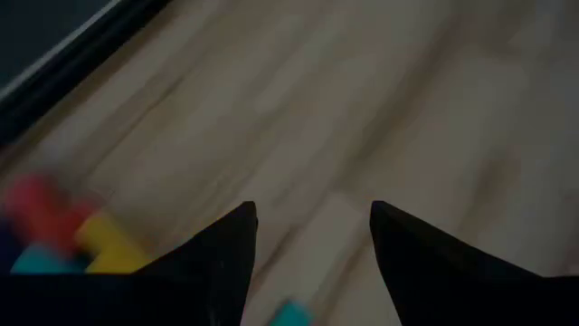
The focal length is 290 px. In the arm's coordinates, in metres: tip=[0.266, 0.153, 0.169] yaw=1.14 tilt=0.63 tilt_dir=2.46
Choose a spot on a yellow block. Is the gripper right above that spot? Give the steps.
Yellow block: pixel (121, 257)
Spot straight below the gripper: (271, 232)
Offset right in the image ≈ -0.117 m
Offset up in the image ≈ -0.021 m
Image right, in the arm's axes = (cos(yaw), sin(yaw)) = (cos(1.14), sin(1.14)) = (0.418, 0.909)
Image up, in the arm's axes = (-sin(yaw), cos(yaw)) = (-0.909, 0.418)
Move = offset right * image right + offset up * image up = -0.117 * (0.418, 0.909) + (-0.021) * (-0.909, 0.418) = (-0.030, -0.115) m
Goal = tip + move = (0.266, 0.153) + (-0.030, -0.115) = (0.236, 0.038) m
Distance to move = sqrt((-0.030)^2 + (-0.115)^2) = 0.119 m
Lined up (within 0.02 m)? 0.119 >= 0.02, so no
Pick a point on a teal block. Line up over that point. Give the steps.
Teal block: pixel (39, 261)
Spot straight below the gripper: (271, 232)
Offset right in the image ≈ -0.174 m
Offset up in the image ≈ -0.023 m
Image right, in the arm's axes = (cos(yaw), sin(yaw)) = (cos(1.14), sin(1.14)) = (0.418, 0.909)
Image up, in the arm's axes = (-sin(yaw), cos(yaw)) = (-0.909, 0.418)
Move = offset right * image right + offset up * image up = -0.174 * (0.418, 0.909) + (-0.023) * (-0.909, 0.418) = (-0.052, -0.168) m
Goal = tip + move = (0.266, 0.153) + (-0.052, -0.168) = (0.214, -0.015) m
Distance to move = sqrt((-0.052)^2 + (-0.168)^2) = 0.176 m
Lined up before moving (within 0.02 m)? 0.176 >= 0.02, so no
